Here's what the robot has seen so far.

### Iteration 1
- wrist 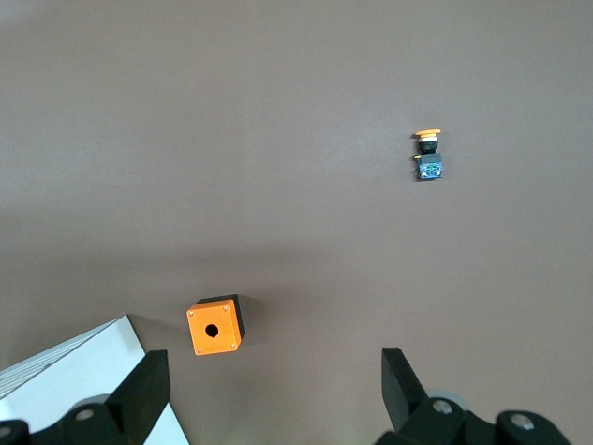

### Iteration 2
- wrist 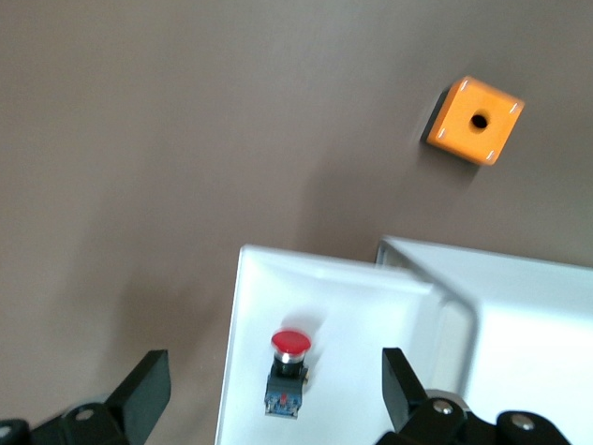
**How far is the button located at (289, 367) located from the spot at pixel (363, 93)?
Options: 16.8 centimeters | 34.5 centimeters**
34.5 centimeters

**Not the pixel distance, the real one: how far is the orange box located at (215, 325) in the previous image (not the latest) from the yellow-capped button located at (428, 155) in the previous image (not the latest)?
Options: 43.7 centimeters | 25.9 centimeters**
43.7 centimeters

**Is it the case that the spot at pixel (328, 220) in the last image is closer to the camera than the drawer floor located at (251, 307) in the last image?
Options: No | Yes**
No


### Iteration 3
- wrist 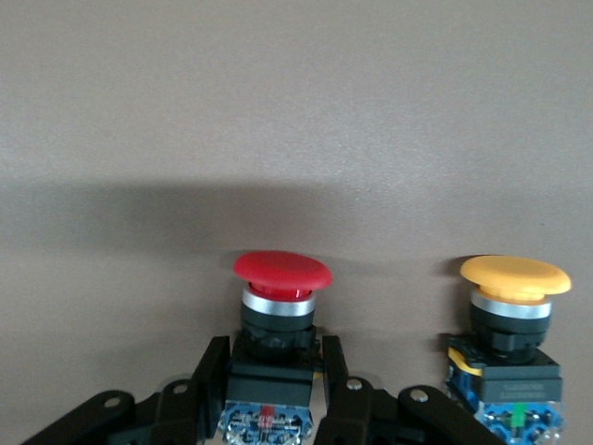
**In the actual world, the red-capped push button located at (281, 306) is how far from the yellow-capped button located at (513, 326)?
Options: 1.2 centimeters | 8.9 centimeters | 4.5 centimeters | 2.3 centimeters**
8.9 centimeters

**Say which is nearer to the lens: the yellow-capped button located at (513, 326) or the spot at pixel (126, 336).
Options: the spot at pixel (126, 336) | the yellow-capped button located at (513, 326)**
the yellow-capped button located at (513, 326)

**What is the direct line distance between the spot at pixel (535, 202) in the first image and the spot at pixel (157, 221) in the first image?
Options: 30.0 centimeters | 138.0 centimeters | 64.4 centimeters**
64.4 centimeters

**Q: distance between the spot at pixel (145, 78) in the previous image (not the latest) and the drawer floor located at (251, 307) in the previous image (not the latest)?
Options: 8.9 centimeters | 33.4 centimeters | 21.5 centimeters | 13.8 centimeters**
33.4 centimeters

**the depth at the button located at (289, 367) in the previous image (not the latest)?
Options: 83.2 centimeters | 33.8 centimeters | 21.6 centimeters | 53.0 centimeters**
33.8 centimeters

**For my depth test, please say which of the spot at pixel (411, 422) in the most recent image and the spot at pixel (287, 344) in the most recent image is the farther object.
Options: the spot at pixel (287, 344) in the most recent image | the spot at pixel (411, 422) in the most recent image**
the spot at pixel (287, 344) in the most recent image

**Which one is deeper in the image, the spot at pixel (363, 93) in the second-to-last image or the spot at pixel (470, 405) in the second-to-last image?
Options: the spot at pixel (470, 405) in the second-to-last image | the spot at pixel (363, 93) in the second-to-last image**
the spot at pixel (363, 93) in the second-to-last image

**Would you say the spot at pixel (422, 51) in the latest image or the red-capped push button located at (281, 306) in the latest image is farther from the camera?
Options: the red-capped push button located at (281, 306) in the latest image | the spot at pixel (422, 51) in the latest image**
the spot at pixel (422, 51) in the latest image

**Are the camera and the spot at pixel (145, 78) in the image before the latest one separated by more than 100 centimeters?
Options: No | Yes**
No

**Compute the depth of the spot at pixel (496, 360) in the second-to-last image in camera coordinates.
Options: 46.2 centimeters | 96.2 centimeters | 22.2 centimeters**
22.2 centimeters

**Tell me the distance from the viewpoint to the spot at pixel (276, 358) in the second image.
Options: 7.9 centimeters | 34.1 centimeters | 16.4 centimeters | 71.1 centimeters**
34.1 centimeters

